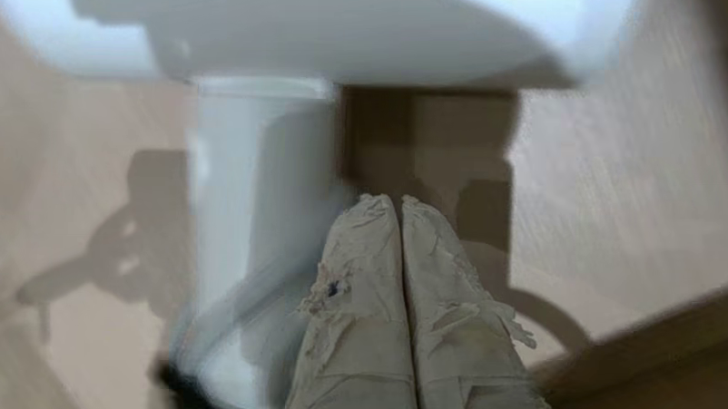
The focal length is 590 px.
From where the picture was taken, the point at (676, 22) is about 17.3 cm away.
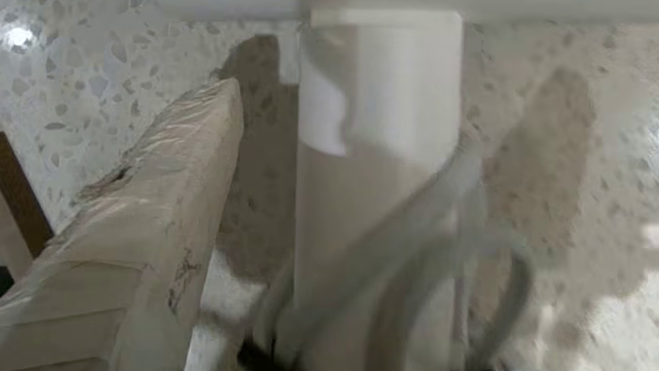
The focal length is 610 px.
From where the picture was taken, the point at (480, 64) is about 17.0 cm away.
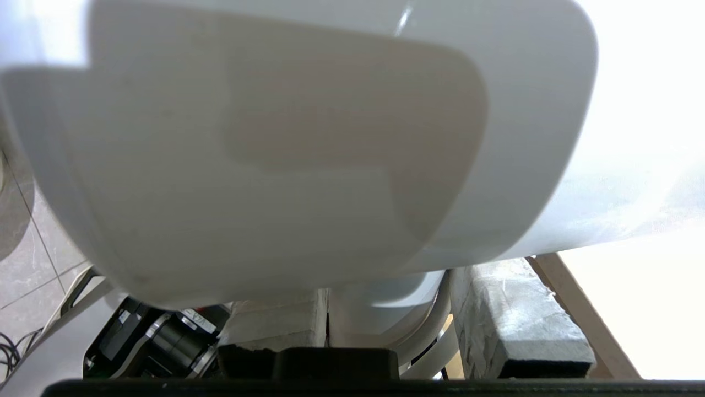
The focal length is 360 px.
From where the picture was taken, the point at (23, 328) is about 95.6 cm away.
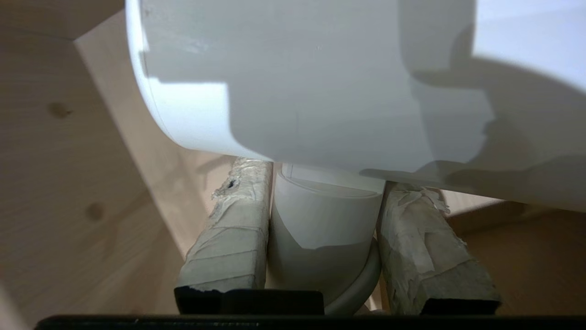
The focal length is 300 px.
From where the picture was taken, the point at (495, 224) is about 19.8 cm away.
